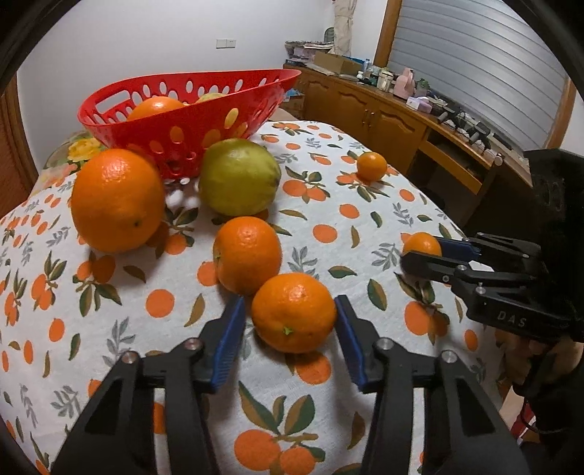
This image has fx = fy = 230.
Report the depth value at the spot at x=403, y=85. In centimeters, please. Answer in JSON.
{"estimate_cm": 107.6}
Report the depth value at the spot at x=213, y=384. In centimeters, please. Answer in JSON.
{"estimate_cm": 6.2}
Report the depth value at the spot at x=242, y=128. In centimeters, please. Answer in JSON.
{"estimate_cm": 16.8}
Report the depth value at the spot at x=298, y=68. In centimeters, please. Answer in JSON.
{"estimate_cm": 154.3}
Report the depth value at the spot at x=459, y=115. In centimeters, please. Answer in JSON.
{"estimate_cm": 86.5}
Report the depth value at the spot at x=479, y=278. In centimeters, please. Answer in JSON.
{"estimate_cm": 10.0}
